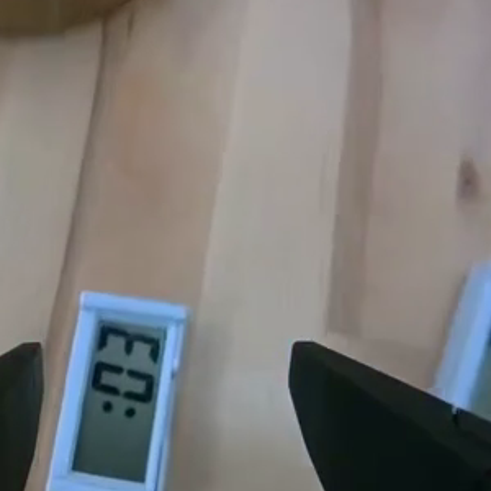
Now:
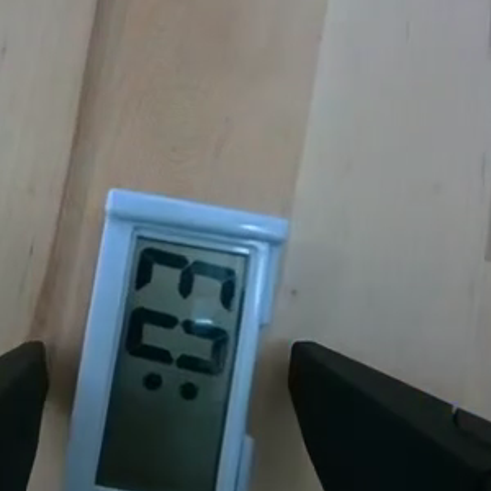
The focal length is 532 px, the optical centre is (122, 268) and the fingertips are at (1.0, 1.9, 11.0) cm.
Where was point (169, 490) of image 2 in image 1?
[117, 474]
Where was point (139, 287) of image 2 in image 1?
[100, 349]
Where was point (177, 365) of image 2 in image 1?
[123, 396]
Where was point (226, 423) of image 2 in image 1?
[152, 432]
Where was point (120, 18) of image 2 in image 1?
[92, 188]
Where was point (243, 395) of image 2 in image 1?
[162, 415]
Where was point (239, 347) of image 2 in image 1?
[160, 386]
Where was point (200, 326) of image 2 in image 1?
[137, 373]
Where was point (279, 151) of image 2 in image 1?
[190, 265]
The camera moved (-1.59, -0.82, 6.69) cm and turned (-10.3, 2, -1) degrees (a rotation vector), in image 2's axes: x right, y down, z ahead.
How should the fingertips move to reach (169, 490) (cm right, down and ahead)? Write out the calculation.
In image 1: (117, 474)
Lens distortion: small
With the camera's turn undone = (117, 474) rotated by (10.3, -2, 1) degrees = (96, 370)
Shift in y = 370 - 490 = -120 px
Pixels from centre = 370 - 268 = 102 px
Depth = (focal length * move down - pixels from centre * move ahead) / shift = (532 * (-0.82) - 102 * 6.69) / (-120) = (-436.24 - 682.38) / (-120) = -1118.62 / (-120) = 9.3 cm
Right of the camera = (x - centre x) * depth / focal length = (169 - 122) * 9.3 / 532 = 0.8 cm
Down from the camera = (y - centre y) * depth / focal length = (490 - 268) * 9.3 / 532 = 3.9 cm
From the fingertips = (right, down, depth) - fingertips = (0.8, 3.9, 9.3) - (1.0, 1.9, 11.0) = (-0.2, 2.0, -1.7) cm
Between the fingers? maybe
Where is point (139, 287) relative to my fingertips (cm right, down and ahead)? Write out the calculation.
In image 1: (100, 349)
Lens distortion: small
With the camera's turn undone = (100, 349) rotated by (10.3, -2, 1) degrees = (81, 252)
Shift in x = 81 - 139 = -58 px
Pixels from centre = 81 - 122 = -41 px
Depth = (focal length * move right - pixels from centre * move ahead) / shift = (532 * (-1.59) - (-41) * 6.69) / (-58) = (-845.88 - (-274.29)) / (-58) = -571.59 / (-58) = 9.9 cm
Right of the camera = (x - centre x) * depth / focal length = (139 - 122) * 9.9 / 532 = 0.3 cm
Down from the camera = (y - centre y) * depth / focal length = (287 - 268) * 9.9 / 532 = 0.4 cm
From the fingertips = (right, down, depth) - fingertips = (0.3, 0.4, 9.9) - (1.0, 1.9, 11.0) = (-0.7, -1.5, -1.1) cm
Between the fingers? no
